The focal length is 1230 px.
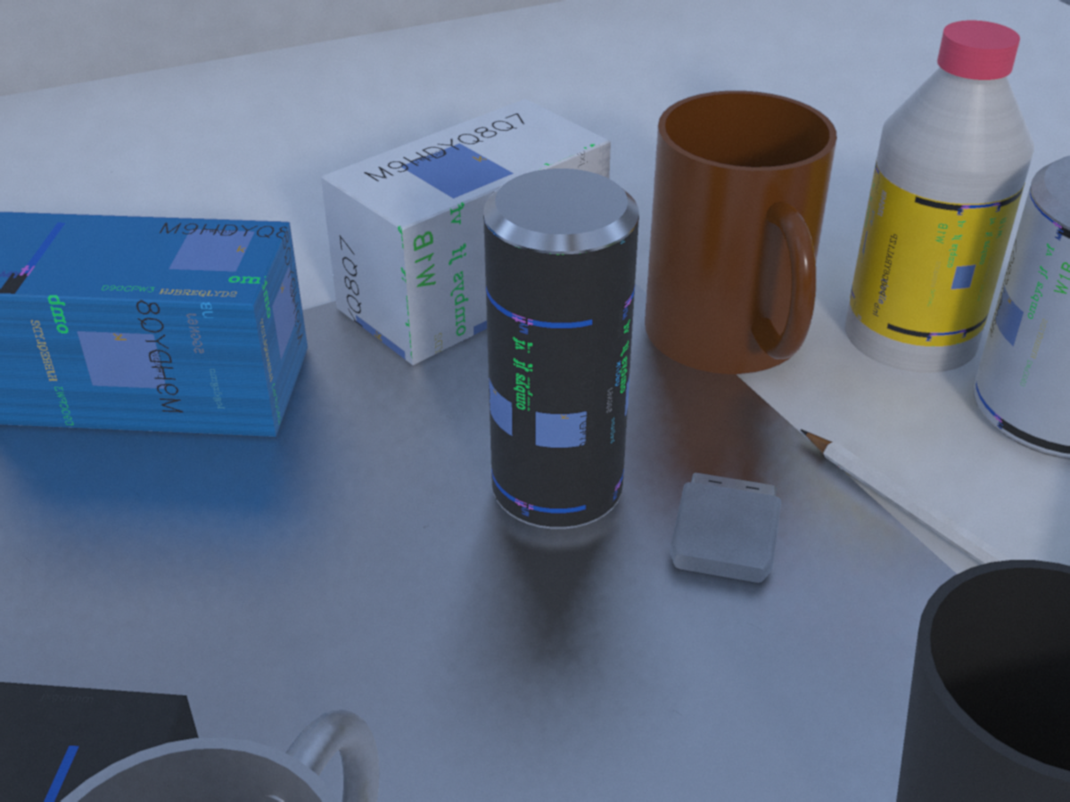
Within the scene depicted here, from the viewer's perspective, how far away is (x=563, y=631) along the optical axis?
0.442 m

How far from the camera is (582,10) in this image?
91.0cm

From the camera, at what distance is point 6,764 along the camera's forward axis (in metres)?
0.365

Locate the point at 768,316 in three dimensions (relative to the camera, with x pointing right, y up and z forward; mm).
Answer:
(103, 37, 543)

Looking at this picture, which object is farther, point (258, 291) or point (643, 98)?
point (643, 98)

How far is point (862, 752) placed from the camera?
15.83 inches

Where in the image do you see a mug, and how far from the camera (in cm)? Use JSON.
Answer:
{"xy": [736, 229], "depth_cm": 51.3}

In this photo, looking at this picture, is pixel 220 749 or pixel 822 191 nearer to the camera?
pixel 220 749

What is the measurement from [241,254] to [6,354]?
0.343 feet

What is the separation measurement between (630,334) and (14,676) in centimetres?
24.7

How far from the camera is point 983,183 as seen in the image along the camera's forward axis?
504mm

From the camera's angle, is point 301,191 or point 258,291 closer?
point 258,291

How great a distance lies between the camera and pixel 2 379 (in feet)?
1.691

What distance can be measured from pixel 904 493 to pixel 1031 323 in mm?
86

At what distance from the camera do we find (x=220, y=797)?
0.297 metres

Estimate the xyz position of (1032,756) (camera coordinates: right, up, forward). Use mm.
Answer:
(146, -104, 360)

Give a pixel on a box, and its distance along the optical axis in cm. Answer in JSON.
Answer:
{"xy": [435, 222], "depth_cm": 53.1}

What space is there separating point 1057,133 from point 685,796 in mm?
540

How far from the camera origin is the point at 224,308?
485 millimetres
